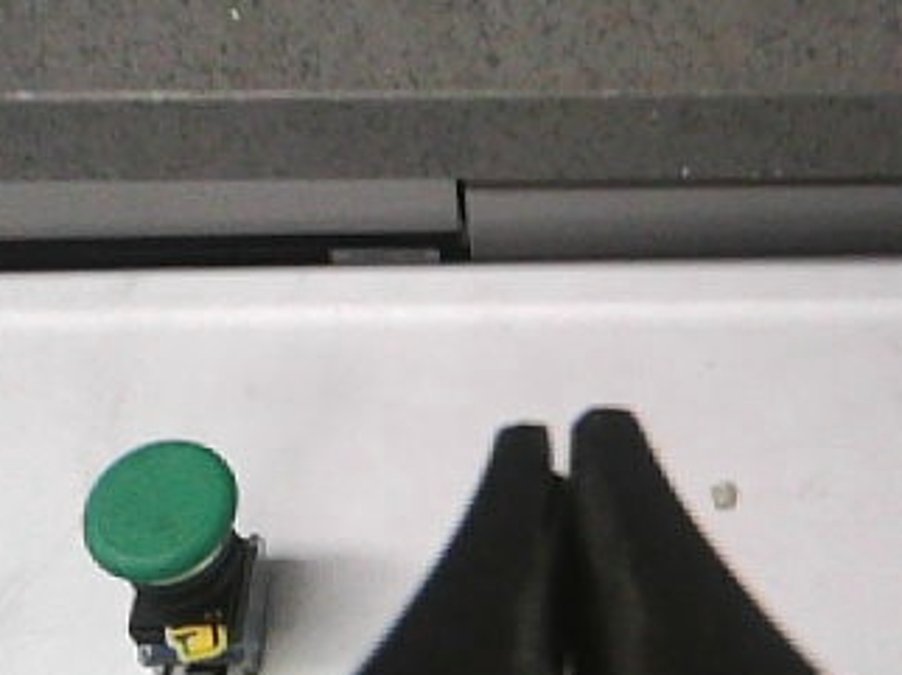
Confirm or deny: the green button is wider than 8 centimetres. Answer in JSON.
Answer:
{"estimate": false}
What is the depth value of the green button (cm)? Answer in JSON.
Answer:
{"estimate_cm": 35.2}
